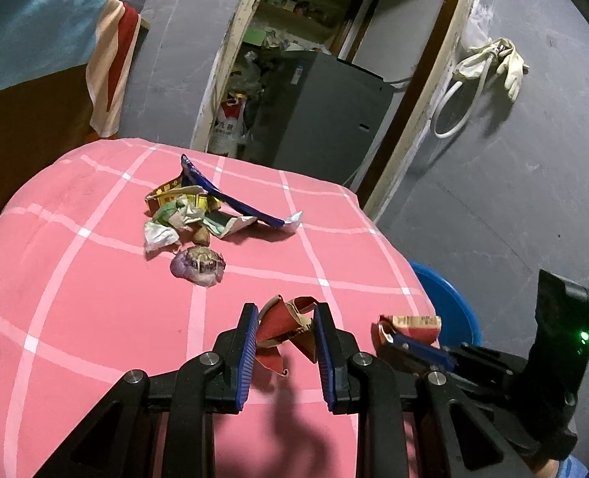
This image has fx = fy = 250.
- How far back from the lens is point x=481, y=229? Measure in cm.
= 67.9
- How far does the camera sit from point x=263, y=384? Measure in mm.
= 132
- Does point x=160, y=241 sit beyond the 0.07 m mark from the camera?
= yes
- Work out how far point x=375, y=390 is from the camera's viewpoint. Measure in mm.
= 61
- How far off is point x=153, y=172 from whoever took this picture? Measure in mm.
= 261
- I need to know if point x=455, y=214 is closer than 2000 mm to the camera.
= yes
